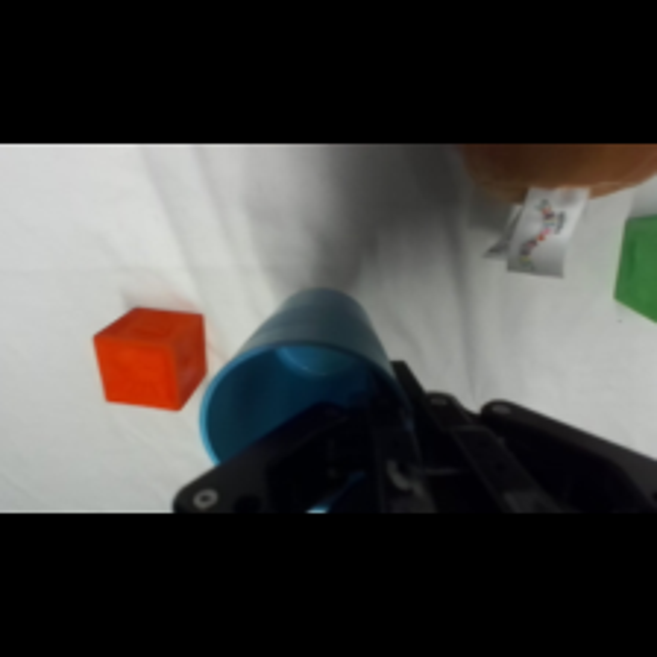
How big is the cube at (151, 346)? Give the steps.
Physical size ≈ 7.3 cm
Edges: (151, 309), (151, 406)
Size in pixels = 406 - 309 = 97 px
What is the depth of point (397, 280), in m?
0.253
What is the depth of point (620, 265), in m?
0.235
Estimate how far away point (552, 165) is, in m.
0.155
